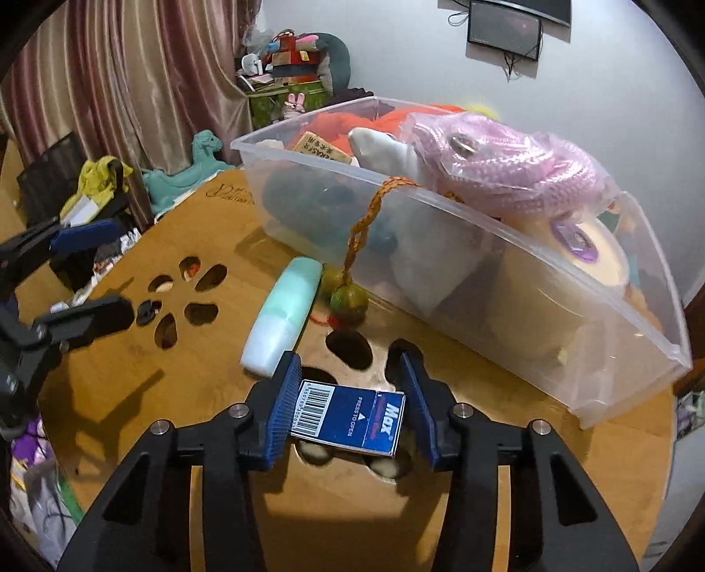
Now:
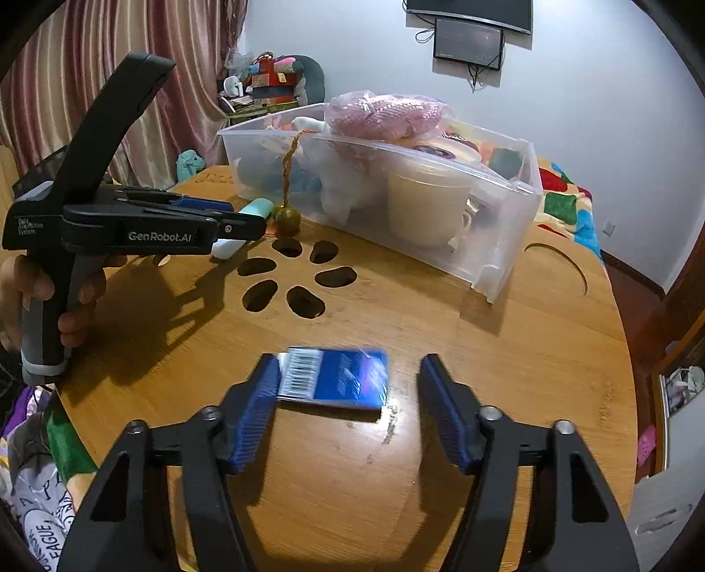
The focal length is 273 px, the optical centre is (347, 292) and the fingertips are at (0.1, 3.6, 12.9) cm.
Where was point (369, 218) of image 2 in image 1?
[460, 309]
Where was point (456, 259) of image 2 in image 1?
[560, 374]
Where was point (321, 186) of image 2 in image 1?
[398, 250]
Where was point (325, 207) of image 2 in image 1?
[401, 281]
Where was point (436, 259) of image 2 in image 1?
[538, 374]
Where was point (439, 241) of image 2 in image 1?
[547, 353]
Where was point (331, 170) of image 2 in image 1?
[422, 239]
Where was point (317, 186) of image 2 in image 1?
[389, 247]
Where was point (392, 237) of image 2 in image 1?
[490, 340]
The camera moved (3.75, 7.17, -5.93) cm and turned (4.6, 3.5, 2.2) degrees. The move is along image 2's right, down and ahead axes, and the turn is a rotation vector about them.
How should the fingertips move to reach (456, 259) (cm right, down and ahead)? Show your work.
Same point in image 1: (560, 374)
Lens distortion: too large to triangulate
Depth by eye: about 15.8 cm
Right of the camera: about 6.7 cm
Down from the camera: about -2.0 cm
From the fingertips = (right, down, depth) - fingertips = (6.7, -2.0, 15.8) - (0.1, 3.6, 12.9) = (6.6, -5.6, 2.9) cm
Between the fingers? no
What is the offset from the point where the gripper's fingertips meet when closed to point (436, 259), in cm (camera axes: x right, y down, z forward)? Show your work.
Same point in image 1: (538, 374)
Lens distortion: too large to triangulate
Depth by eye: about 16.8 cm
Right of the camera: about 5.7 cm
Down from the camera: about -2.1 cm
From the fingertips = (right, down, depth) - fingertips = (5.7, -2.1, 16.8) - (0.1, 3.6, 12.9) = (5.6, -5.7, 3.9) cm
Between the fingers? no
